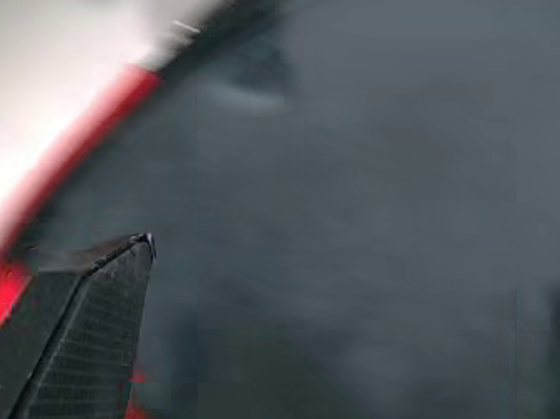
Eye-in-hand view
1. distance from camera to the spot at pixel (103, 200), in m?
0.144 meters.
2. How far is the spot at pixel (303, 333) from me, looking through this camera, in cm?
12.0 centimeters.
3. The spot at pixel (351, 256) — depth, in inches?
4.9 inches.
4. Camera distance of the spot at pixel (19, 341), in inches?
2.8 inches.
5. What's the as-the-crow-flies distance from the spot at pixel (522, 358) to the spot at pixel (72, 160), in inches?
4.1 inches.
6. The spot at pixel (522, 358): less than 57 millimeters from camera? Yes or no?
No.
